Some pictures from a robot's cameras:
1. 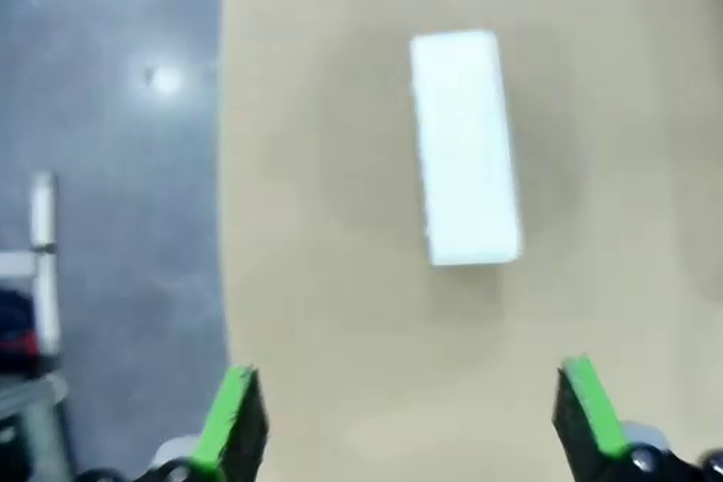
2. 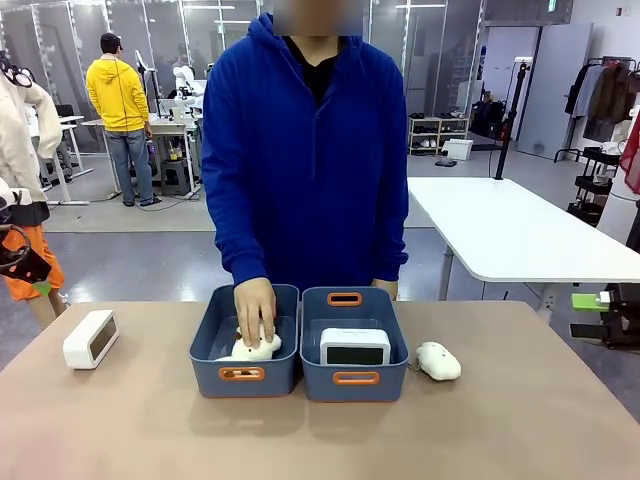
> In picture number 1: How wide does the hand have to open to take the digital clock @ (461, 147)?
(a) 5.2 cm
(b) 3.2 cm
a
